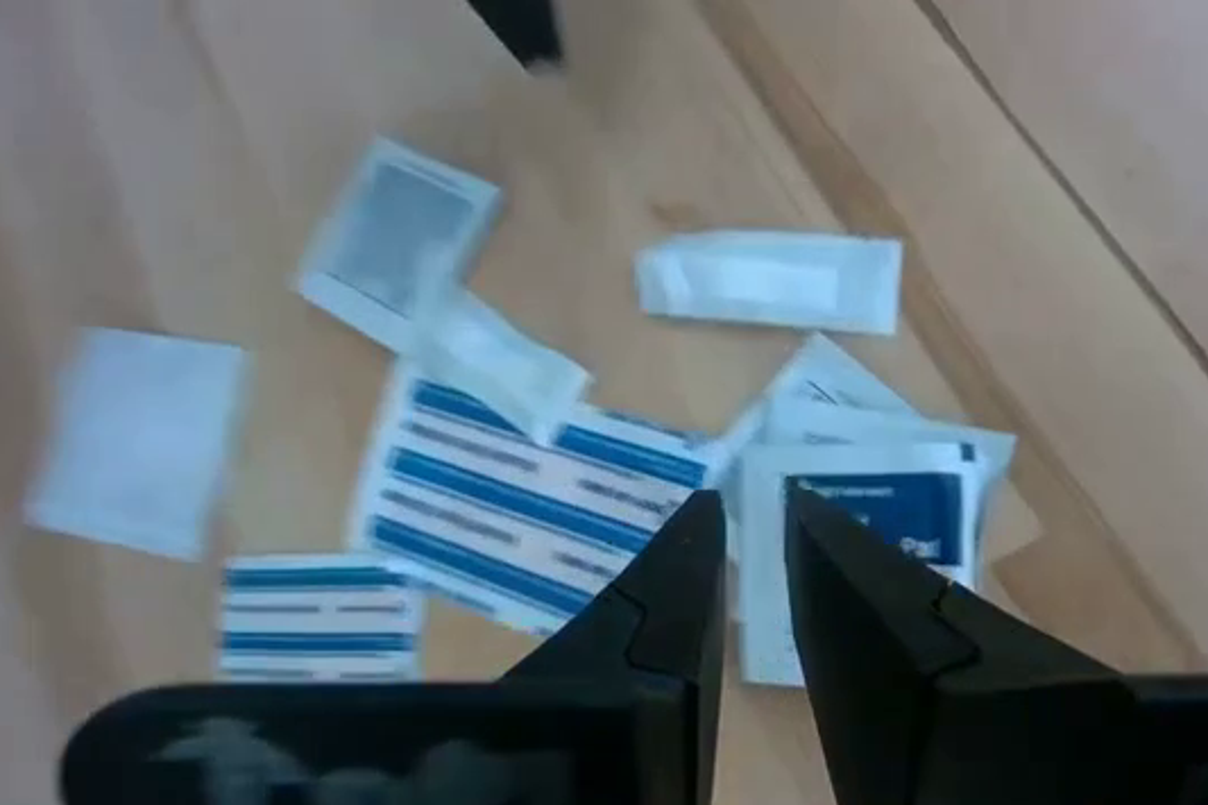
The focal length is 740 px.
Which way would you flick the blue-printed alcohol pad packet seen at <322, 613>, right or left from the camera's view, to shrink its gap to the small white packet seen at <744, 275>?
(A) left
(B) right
B
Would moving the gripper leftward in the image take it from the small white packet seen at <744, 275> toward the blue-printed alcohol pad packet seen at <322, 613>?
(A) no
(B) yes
B
